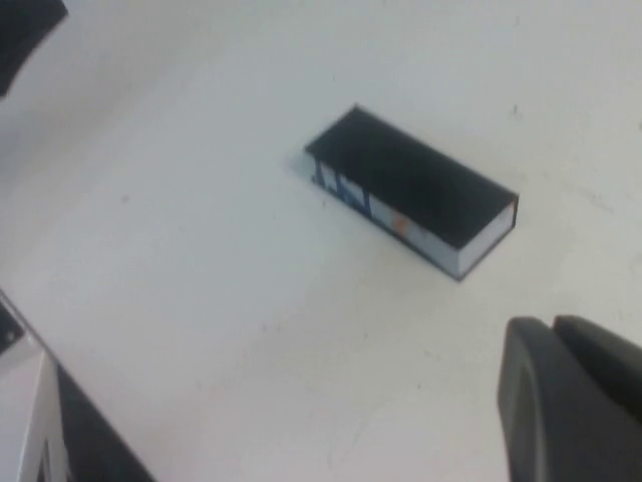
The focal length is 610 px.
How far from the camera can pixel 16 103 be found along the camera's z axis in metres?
0.636

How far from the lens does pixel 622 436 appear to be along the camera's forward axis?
78mm

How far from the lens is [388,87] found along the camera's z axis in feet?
1.783

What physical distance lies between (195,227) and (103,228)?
83 mm

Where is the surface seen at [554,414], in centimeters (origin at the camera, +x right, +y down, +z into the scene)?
(3.2, 2.2, 8.4)

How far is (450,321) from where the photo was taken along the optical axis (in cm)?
40.7

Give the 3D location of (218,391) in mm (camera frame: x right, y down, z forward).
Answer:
(-68, 93, 412)

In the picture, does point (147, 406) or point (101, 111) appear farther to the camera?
point (101, 111)

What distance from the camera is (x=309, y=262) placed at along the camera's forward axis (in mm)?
455

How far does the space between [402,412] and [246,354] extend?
11.5cm

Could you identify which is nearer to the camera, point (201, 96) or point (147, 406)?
point (147, 406)

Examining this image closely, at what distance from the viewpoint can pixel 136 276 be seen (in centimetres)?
48.0

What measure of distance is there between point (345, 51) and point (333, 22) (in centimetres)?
4.7

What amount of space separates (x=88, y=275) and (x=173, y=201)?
91mm

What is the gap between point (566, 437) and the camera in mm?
78

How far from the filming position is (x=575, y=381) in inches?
3.61

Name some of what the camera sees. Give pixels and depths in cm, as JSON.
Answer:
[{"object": "case", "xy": [411, 185], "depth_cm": 44.8}]
